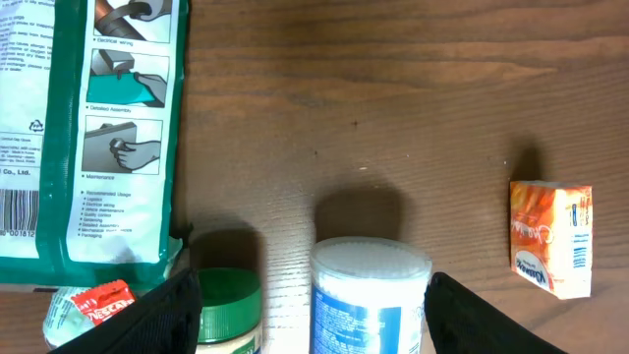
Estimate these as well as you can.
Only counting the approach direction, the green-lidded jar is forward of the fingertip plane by 6.4 cm.
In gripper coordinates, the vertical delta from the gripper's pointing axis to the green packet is 5.5 cm up.
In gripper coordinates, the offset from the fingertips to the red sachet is 14.1 cm to the left, 9.2 cm down and 7.8 cm forward.
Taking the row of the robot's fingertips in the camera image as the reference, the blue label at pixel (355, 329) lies below it.
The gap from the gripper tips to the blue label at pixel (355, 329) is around 10.4 cm.
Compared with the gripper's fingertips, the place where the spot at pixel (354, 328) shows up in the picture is lower.
